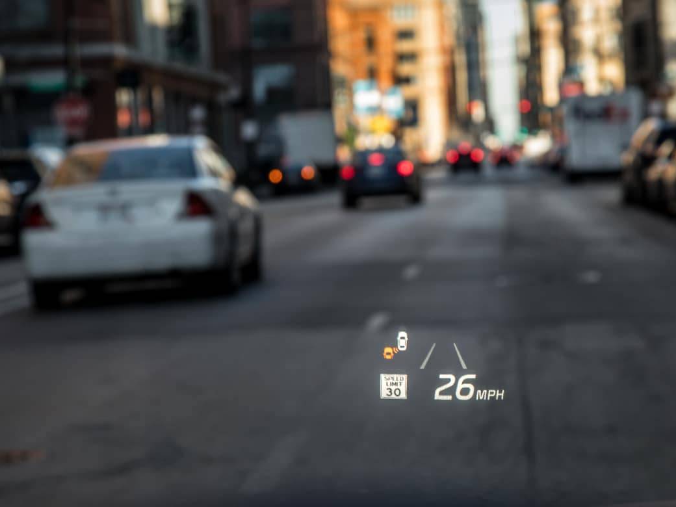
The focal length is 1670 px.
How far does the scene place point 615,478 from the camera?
21.5 feet

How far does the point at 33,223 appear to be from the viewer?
14.7m

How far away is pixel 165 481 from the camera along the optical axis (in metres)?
6.71

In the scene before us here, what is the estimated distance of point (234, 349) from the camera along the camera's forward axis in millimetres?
11247

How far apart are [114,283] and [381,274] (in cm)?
289

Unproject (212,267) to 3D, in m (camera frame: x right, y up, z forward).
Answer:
(-1.12, -0.13, 14.92)

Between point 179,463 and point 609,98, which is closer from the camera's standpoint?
point 179,463

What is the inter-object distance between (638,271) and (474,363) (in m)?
7.65

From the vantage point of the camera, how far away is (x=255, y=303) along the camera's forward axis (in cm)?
1477

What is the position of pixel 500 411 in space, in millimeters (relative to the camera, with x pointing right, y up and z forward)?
(819, -793, 8370)

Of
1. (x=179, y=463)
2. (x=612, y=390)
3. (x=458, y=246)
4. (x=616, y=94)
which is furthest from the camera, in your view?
(x=616, y=94)

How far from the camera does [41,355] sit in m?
11.4

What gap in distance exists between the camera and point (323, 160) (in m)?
72.5

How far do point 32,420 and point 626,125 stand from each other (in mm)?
44695

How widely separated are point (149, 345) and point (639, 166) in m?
22.4

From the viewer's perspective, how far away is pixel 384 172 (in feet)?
130

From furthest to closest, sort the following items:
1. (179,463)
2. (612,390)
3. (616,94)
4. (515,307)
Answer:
(616,94)
(515,307)
(612,390)
(179,463)

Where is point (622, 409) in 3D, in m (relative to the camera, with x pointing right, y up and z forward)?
(1.42, -0.78, 8.30)

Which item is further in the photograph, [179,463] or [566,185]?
[566,185]

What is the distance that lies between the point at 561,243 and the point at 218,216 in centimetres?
840

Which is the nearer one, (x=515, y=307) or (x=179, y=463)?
(x=179, y=463)

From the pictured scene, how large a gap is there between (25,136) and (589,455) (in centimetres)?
5119

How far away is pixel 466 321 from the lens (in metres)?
12.5
